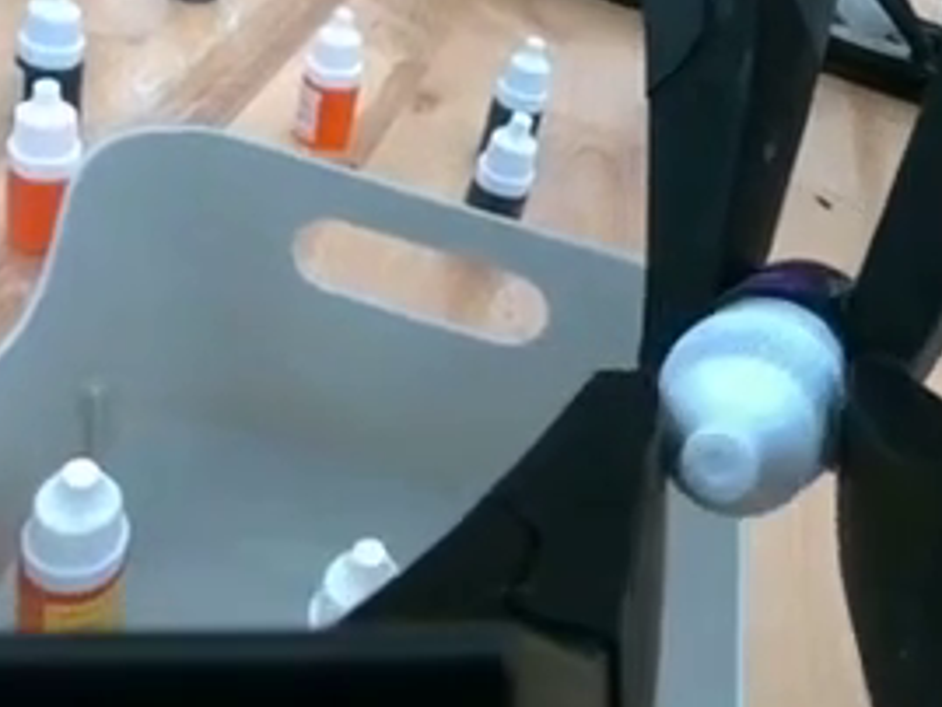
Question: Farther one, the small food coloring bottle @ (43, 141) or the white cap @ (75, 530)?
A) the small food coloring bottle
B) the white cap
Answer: A) the small food coloring bottle

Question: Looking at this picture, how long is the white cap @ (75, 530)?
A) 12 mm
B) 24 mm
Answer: B) 24 mm

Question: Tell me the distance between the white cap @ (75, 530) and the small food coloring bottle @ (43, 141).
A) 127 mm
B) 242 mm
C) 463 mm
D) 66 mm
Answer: A) 127 mm

